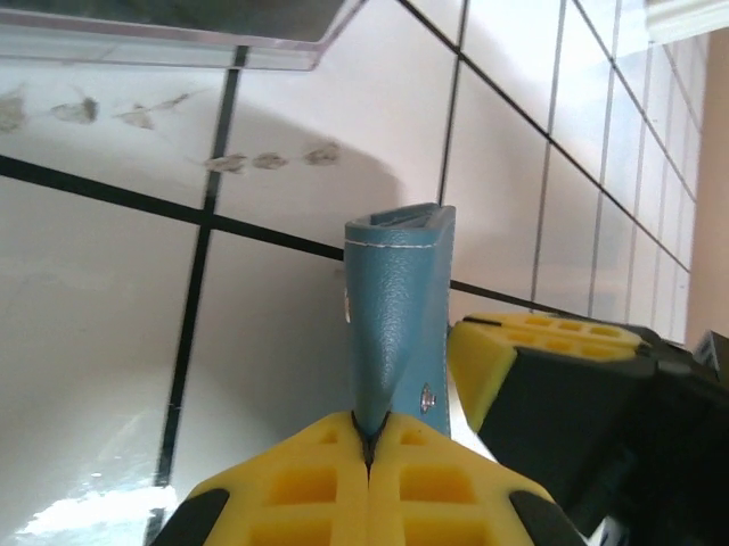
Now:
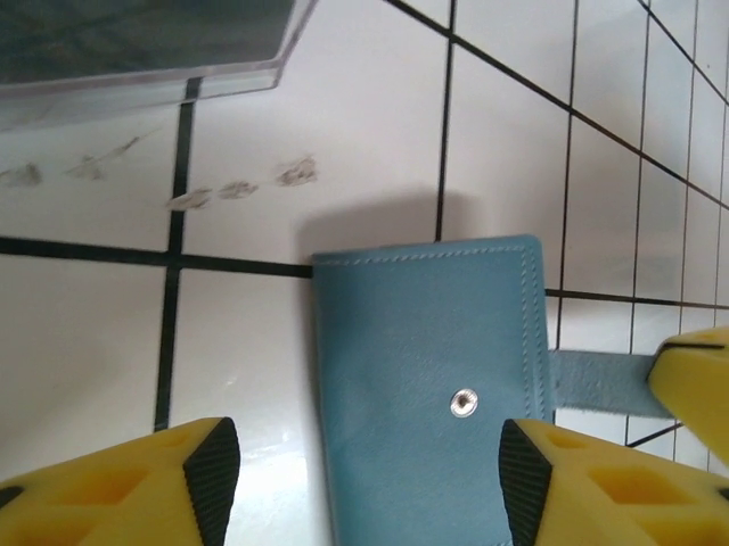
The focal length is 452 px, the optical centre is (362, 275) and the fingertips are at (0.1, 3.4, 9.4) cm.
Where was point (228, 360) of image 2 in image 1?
[245, 325]
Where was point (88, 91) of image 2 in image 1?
[152, 39]
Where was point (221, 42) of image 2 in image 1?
[273, 16]
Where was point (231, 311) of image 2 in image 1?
[252, 277]
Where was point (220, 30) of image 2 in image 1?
[275, 5]
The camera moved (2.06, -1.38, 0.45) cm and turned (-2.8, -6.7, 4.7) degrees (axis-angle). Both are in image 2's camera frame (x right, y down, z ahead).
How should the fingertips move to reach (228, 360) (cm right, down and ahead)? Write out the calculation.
Same point in image 1: (245, 325)
Lens distortion: small
Without the rotation = (245, 325) rotated by (2.8, 6.7, -4.7) degrees = (304, 309)
Disparity in x = 304 − 228 = 76 px
Pixels from centre = 304 − 362 = -58 px
Depth = (focal length × move right − pixels from centre × move ahead) ÷ disparity = (452 × 2.06 − (-58) × 0.45) ÷ 76 = (931.12 − (-26.1)) ÷ 76 = 957.22 ÷ 76 = 12.6 cm
Right of the camera = (x − centre x) × depth ÷ focal length = (228 − 362) × 12.6 ÷ 452 = -3.7 cm
Down from the camera = (y − centre y) × depth ÷ focal length = (360 − 275) × 12.6 ÷ 452 = 2.4 cm
Offset = (right, down, depth) − fingertips = (-3.7, 2.4, 12.6) − (0.1, 3.4, 9.4) = (-3.8, -1.0, 3.2) cm
Between the fingers? no
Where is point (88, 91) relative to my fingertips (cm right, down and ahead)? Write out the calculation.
Same point in image 1: (152, 39)
Lens distortion: small
Without the rotation = (152, 39) rotated by (2.8, 6.7, -4.7) degrees = (190, 38)
Disparity in x = 190 − 88 = 102 px
Pixels from centre = 190 − 362 = -172 px
Depth = (focal length × move right − pixels from centre × move ahead) ÷ disparity = (452 × 2.06 − (-172) × 0.45) ÷ 102 = (931.12 − (-77.4)) ÷ 102 = 1008.52 ÷ 102 = 9.9 cm
Right of the camera = (x − centre x) × depth ÷ focal length = (88 − 362) × 9.9 ÷ 452 = -6.0 cm
Down from the camera = (y − centre y) × depth ÷ focal length = (91 − 275) × 9.9 ÷ 452 = -4.0 cm
Offset = (right, down, depth) − fingertips = (-6.0, -4.0, 9.9) − (0.1, 3.4, 9.4) = (-6.1, -7.4, 0.5) cm
Between the fingers? no
